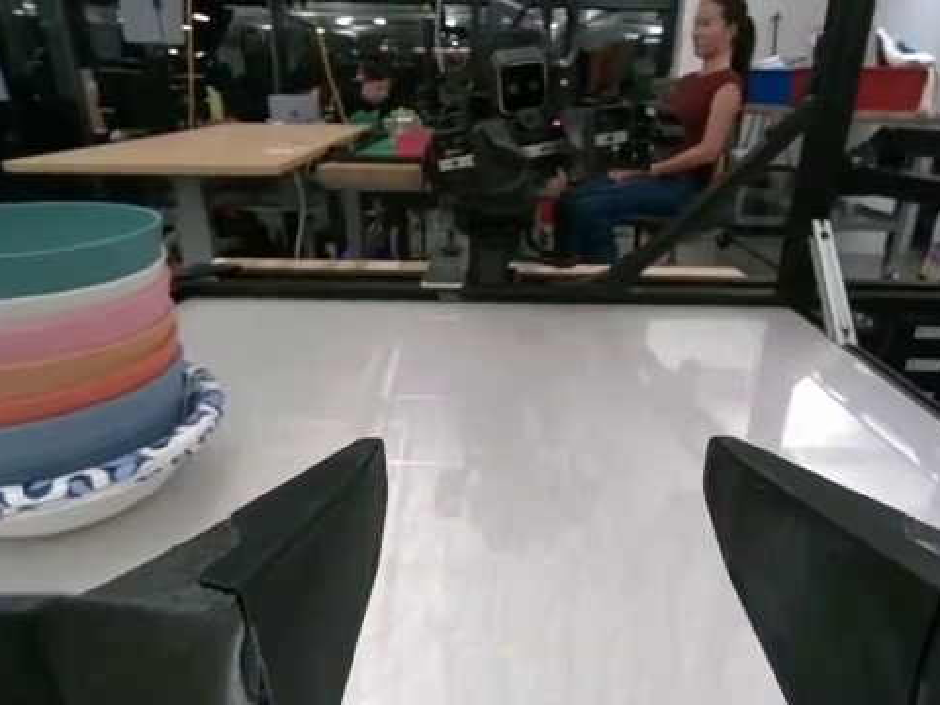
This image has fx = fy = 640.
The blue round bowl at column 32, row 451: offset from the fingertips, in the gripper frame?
left: 24.8 cm, down: 10.2 cm, forward: 19.3 cm
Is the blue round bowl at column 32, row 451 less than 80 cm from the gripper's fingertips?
yep
